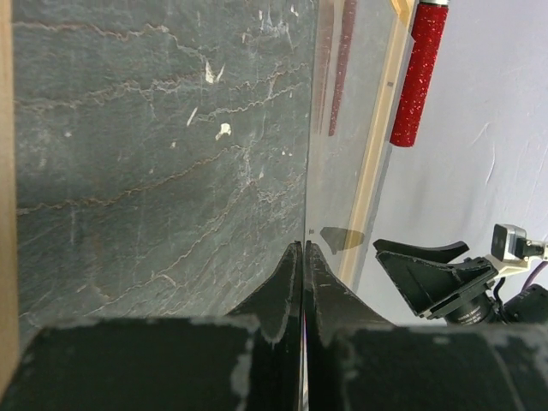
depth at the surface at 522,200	0.57 metres.
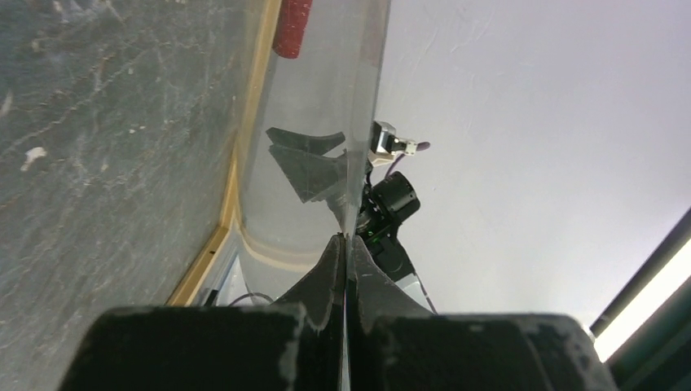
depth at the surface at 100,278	0.20 metres.
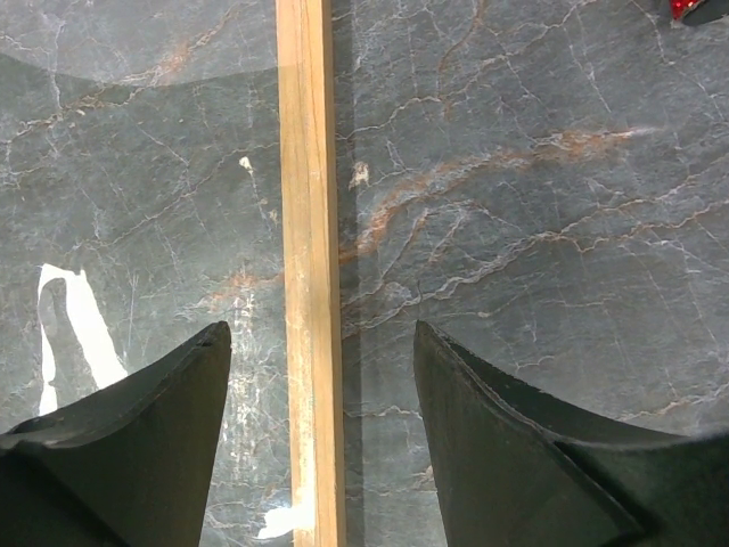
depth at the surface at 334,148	0.19 metres.
